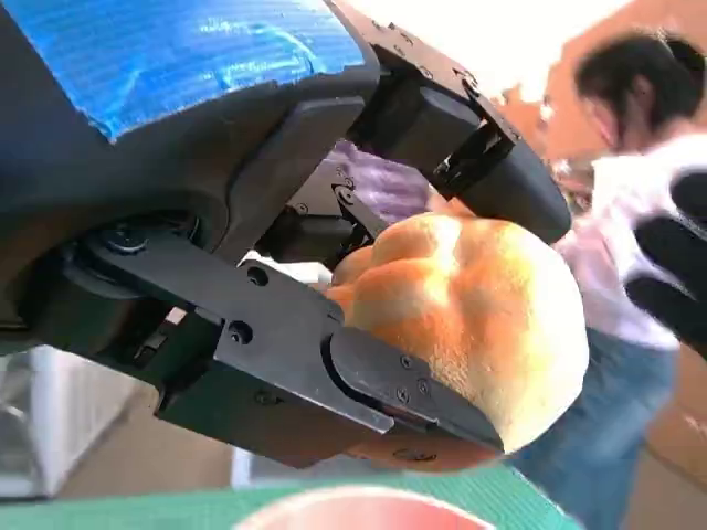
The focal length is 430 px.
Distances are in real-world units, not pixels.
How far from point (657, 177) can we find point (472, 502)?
1.948 feet

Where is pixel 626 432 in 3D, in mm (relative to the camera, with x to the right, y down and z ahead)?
(560, 335, 874)

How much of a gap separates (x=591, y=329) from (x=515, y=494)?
1.731 ft

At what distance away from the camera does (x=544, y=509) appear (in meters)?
0.45

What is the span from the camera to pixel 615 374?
0.86m

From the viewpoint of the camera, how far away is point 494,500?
45.2 cm

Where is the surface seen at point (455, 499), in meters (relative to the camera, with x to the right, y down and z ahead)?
(0.108, 0.241, 0.447)

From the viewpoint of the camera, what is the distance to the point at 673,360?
0.84 metres

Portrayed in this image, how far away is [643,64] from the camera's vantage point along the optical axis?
77.4 centimetres

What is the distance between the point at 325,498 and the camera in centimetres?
28.5

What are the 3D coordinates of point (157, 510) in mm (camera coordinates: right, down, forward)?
(-170, 213, 375)

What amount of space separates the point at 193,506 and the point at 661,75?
3.183ft

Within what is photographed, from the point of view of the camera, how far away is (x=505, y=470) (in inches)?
20.14

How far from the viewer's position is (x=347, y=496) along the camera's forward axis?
293mm

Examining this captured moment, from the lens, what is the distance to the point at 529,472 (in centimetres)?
94.7
